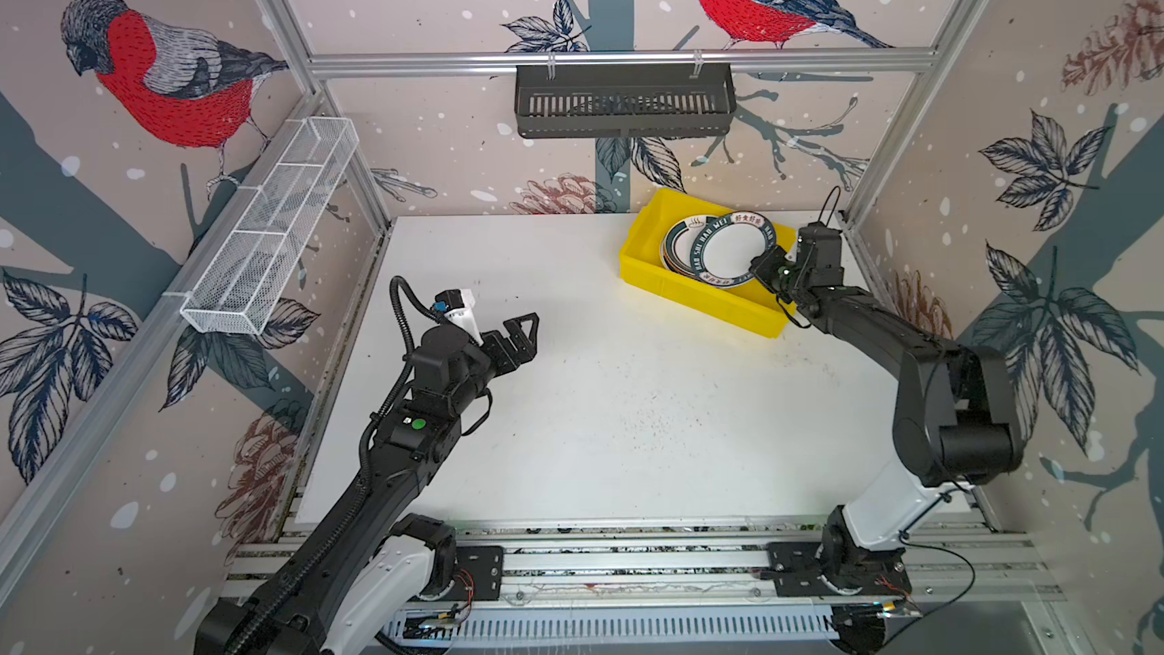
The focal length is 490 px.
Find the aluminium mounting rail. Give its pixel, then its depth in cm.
(575, 566), 76.3 cm
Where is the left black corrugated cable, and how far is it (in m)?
(335, 524), 0.471 m
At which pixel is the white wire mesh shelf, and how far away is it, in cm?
(232, 279), 72.7 cm
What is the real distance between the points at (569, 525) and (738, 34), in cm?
94.7
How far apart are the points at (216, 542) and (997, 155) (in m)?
1.366
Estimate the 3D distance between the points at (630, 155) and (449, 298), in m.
0.627
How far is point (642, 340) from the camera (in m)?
1.017
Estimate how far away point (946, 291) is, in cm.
97.9
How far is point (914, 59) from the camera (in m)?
0.953
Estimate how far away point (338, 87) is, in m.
1.021
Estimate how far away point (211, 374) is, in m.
0.738
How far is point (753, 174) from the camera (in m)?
1.215
